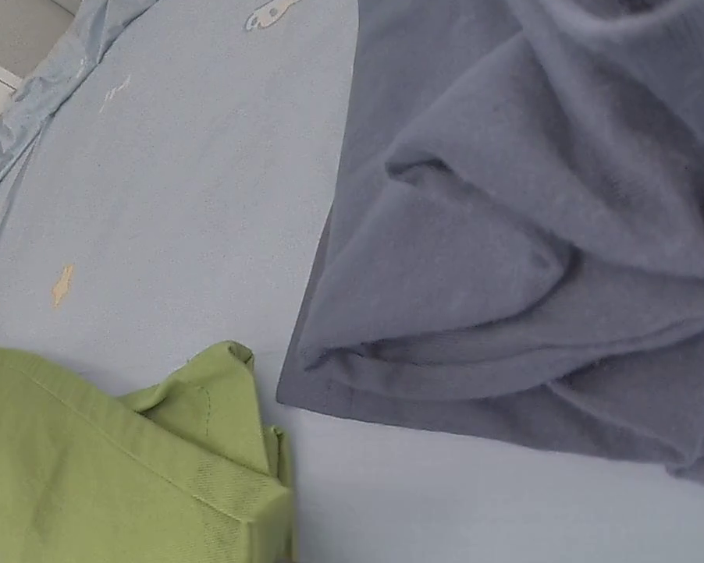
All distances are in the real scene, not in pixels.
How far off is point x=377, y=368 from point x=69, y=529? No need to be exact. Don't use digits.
fourteen centimetres

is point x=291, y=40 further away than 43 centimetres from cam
no

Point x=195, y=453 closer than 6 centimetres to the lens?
no

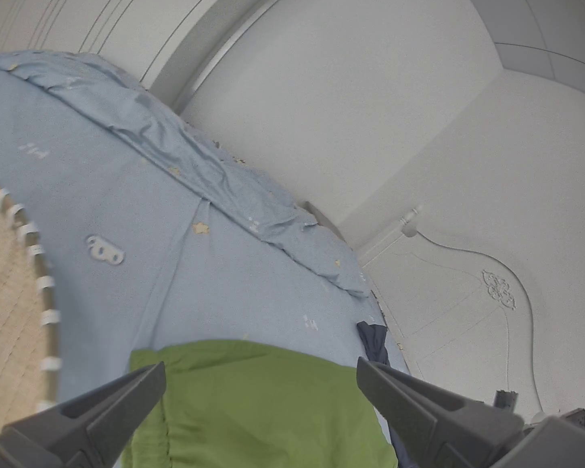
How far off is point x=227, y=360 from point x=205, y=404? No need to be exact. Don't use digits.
six centimetres

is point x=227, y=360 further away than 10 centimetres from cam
yes

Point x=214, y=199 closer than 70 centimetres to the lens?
yes

